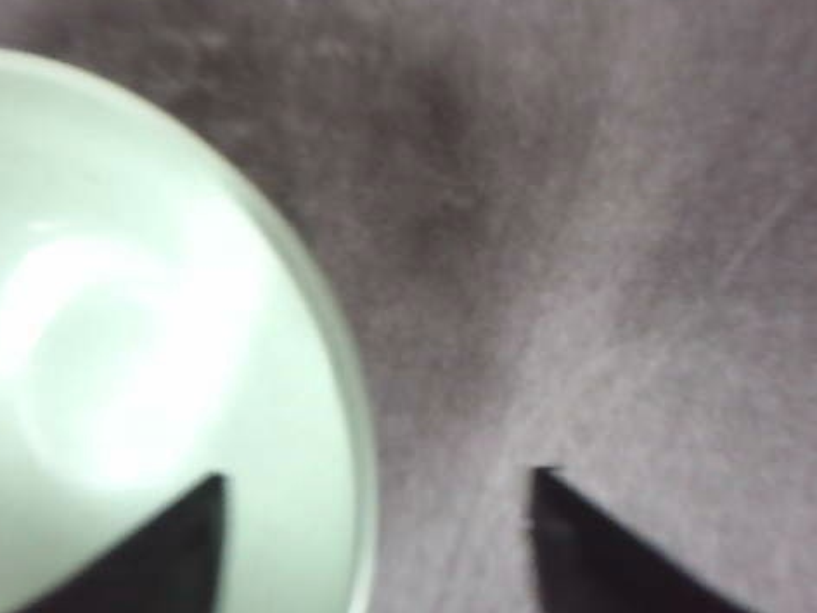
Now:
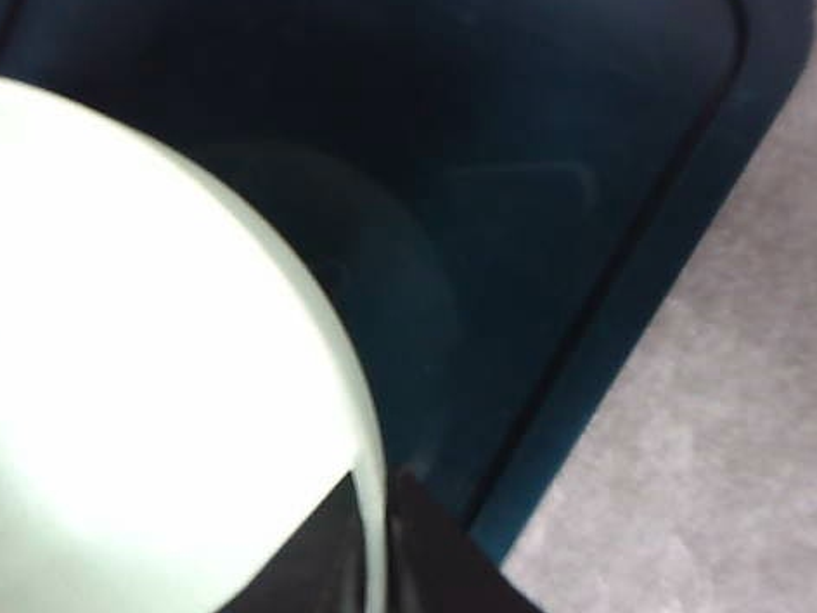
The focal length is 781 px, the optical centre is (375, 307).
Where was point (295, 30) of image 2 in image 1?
out of view
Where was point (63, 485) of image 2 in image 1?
out of view
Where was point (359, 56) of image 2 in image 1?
out of view
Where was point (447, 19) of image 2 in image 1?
out of view
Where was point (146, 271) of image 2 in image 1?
out of view
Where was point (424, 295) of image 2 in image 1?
out of view
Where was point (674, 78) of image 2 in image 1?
out of view
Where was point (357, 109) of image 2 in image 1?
out of view
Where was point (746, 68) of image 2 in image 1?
out of view
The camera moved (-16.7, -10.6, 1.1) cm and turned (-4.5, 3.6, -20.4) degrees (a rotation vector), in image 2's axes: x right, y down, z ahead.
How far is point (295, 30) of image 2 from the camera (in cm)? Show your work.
Same point in image 1: out of view, so can't triangulate
Estimated depth ≈ 16.2 cm
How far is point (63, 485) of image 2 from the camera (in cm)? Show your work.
Same point in image 1: out of view, so can't triangulate
Estimated depth ≈ 16.8 cm
